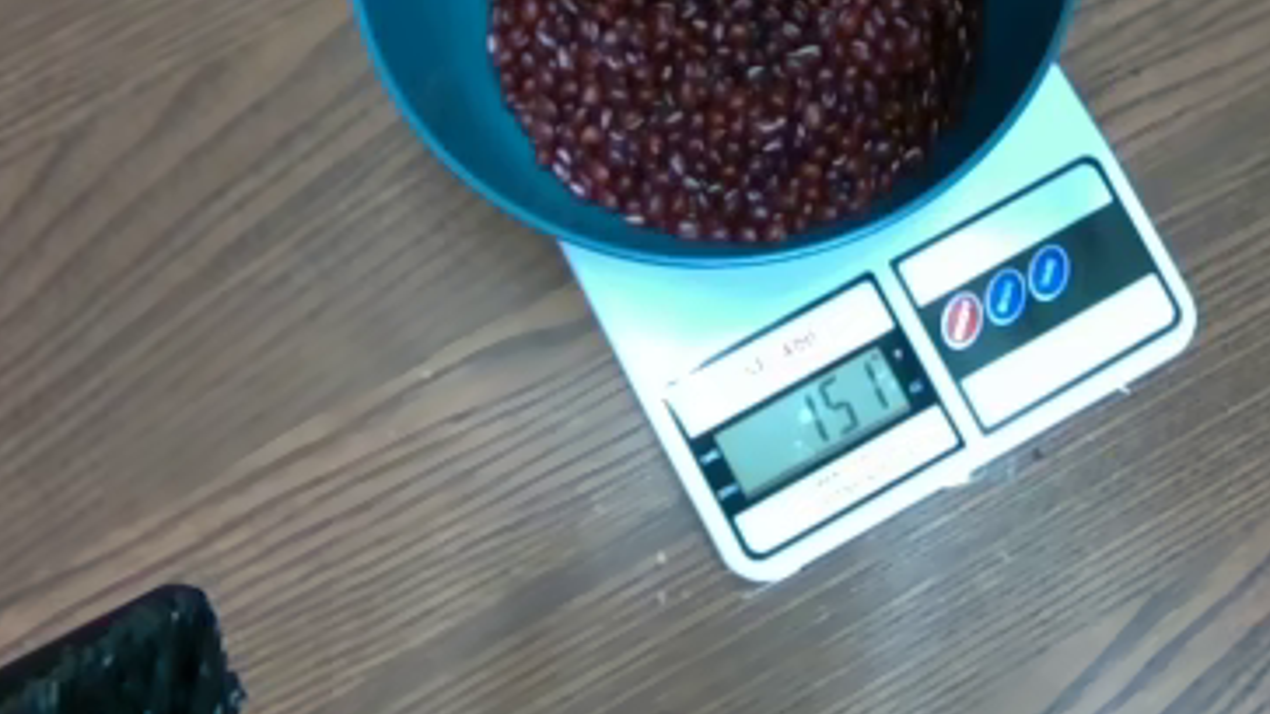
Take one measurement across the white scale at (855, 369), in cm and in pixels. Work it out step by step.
Real size ≈ 15.3 cm
Opposite edges: (651, 423), (1127, 185)
Apparent size = √((1127 − 651)² + (423 − 185)²) = 532 px
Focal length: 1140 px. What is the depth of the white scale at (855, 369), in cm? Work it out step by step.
Depth = focal length × real size ÷ apparent size = 1140 × 15.3 ÷ 532 = 32.8 cm
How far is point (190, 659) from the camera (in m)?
0.091
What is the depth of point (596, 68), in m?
0.302
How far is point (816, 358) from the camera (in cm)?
32.1
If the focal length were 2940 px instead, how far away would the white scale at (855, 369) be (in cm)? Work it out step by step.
Depth = focal length × real size ÷ apparent size = 2940 × 15.3 ÷ 532 = 84.6 cm
